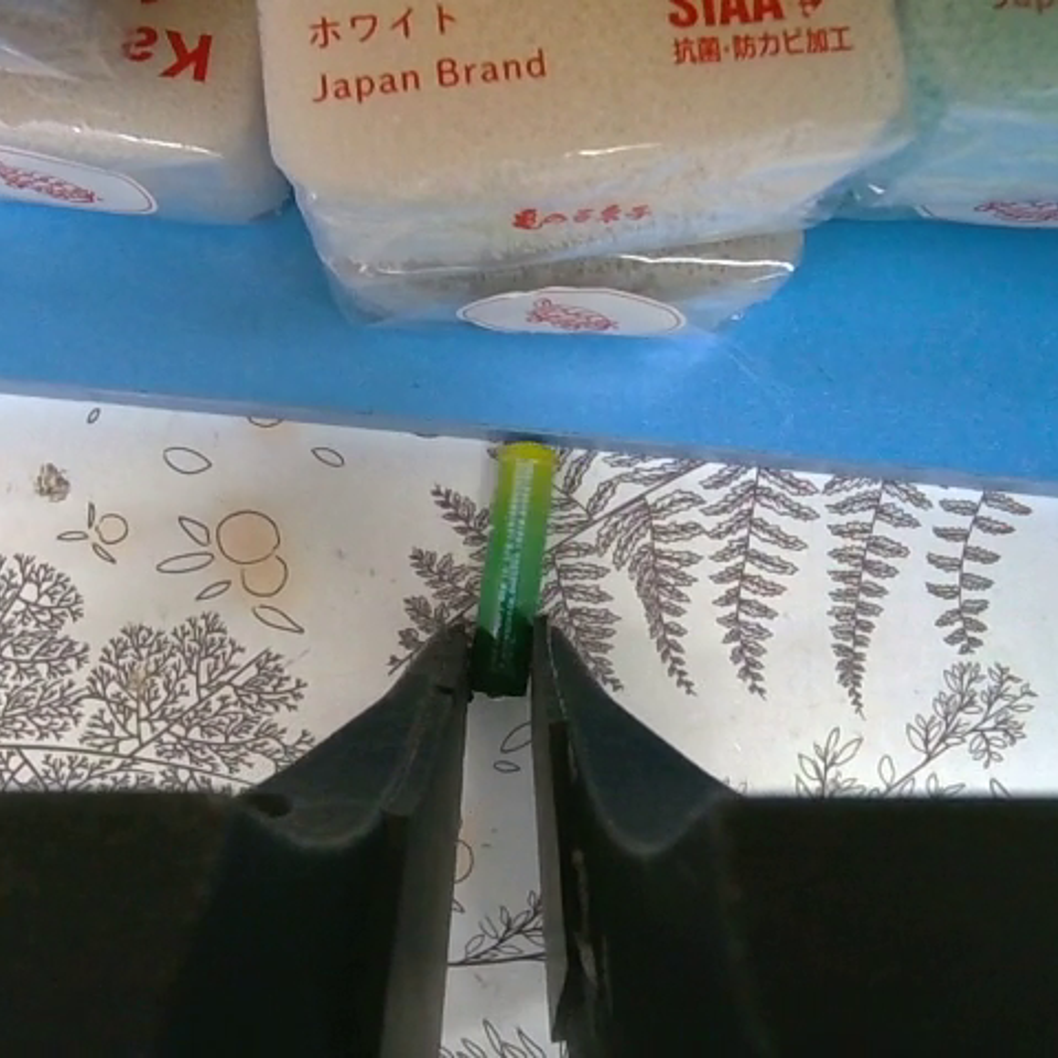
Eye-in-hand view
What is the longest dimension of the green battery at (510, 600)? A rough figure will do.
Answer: Estimated 0.04 meters.
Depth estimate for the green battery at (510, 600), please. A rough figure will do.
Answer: The depth is 0.15 meters.
